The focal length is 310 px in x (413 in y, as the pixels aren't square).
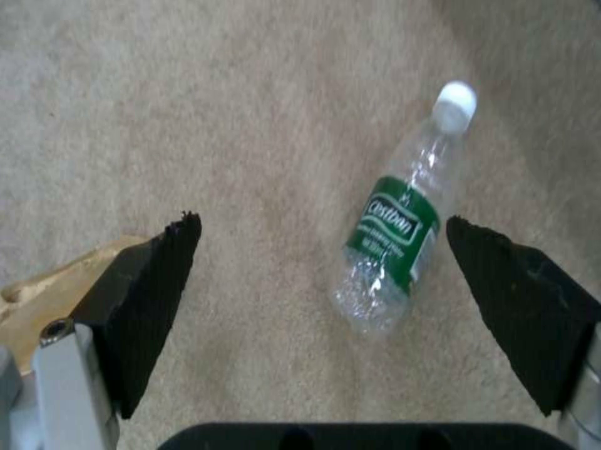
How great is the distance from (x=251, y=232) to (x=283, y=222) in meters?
0.035

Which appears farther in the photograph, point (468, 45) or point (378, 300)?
point (468, 45)

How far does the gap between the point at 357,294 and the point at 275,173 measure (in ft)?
0.461

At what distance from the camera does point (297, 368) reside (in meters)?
0.283

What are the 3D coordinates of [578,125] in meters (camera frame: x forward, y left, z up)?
(0.277, -0.254, 0.068)

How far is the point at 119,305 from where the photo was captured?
0.232 ft

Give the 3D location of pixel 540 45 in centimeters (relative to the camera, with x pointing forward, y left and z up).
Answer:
(29.9, -23.6, 13.3)

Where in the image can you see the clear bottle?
(392, 249)

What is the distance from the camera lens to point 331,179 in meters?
0.314

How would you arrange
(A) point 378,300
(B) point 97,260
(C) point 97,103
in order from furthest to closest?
(C) point 97,103, (B) point 97,260, (A) point 378,300

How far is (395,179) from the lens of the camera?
247 mm

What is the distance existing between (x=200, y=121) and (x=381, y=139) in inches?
8.25

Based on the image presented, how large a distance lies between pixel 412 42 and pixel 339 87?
0.086 metres

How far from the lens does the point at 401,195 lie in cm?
23.7

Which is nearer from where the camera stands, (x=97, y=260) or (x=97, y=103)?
(x=97, y=260)

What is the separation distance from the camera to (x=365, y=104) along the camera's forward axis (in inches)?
12.73

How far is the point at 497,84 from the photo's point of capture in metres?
0.300

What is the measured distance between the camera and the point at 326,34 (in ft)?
1.150
